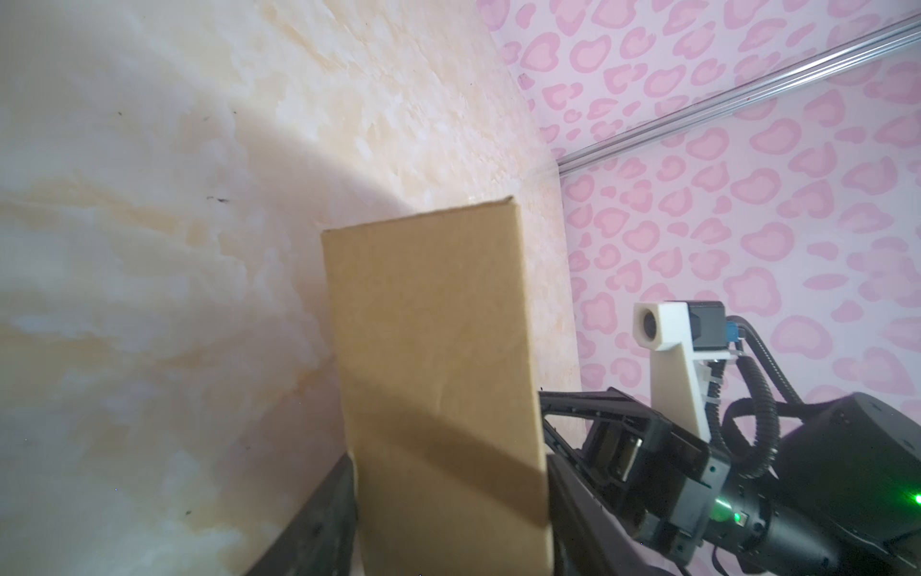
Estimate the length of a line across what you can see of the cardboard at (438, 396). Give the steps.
Real span ≈ 4.9 cm
Edges: (342, 407), (534, 386)
Apparent span = sqrt((534 - 342)^2 + (407 - 386)^2) = 193 px
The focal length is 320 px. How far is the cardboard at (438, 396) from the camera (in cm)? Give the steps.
Depth = focal length * real span / apparent span = 320 * 4.9 / 193 = 8.1 cm
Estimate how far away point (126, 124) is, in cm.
12.9
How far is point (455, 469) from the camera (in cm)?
8.0
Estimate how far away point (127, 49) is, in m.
0.133
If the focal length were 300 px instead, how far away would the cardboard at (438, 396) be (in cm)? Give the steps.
Depth = focal length * real span / apparent span = 300 * 4.9 / 193 = 7.6 cm
